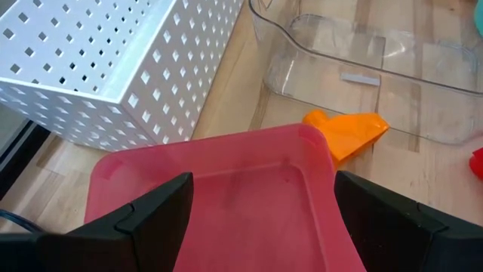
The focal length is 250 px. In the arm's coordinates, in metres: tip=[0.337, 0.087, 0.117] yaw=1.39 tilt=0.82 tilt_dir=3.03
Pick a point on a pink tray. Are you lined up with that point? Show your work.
Pink tray: at (266, 227)
Spot straight below the gripper: (267, 223)
Offset right in the picture ≈ -0.001 m
Offset up in the picture ≈ -0.003 m
Picture right, in the arm's axes = (cos(yaw), sin(yaw)) = (cos(1.39), sin(1.39)) = (0.180, 0.984)
Picture up, in the arm's axes = (-sin(yaw), cos(yaw)) = (-0.984, 0.180)
Move = offset right · picture right + offset up · picture up = -0.001 · (0.180, 0.984) + (-0.003) · (-0.984, 0.180) = (0.003, -0.002) m
Target = tip + move = (0.337, 0.087) + (0.003, -0.002) = (0.340, 0.085) m
Distance to move = √(0.003² + (-0.002)²) = 0.004 m
Lined up (within 0.02 m)? 0.004 < 0.02, so yes
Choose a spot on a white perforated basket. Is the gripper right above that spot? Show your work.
White perforated basket: at (109, 61)
Spot straight below the gripper: (267, 223)
Offset right in the picture ≈ -0.193 m
Offset up in the picture ≈ 0.200 m
Picture right, in the arm's axes = (cos(yaw), sin(yaw)) = (cos(1.39), sin(1.39)) = (0.180, 0.984)
Picture up, in the arm's axes = (-sin(yaw), cos(yaw)) = (-0.984, 0.180)
Move = offset right · picture right + offset up · picture up = -0.193 · (0.180, 0.984) + 0.200 · (-0.984, 0.180) = (-0.232, -0.154) m
Target = tip + move = (0.337, 0.087) + (-0.232, -0.154) = (0.105, -0.067) m
Distance to move = √((-0.232)² + (-0.154)²) = 0.278 m
Lined up (within 0.02 m)? 0.278 ≥ 0.02, so no
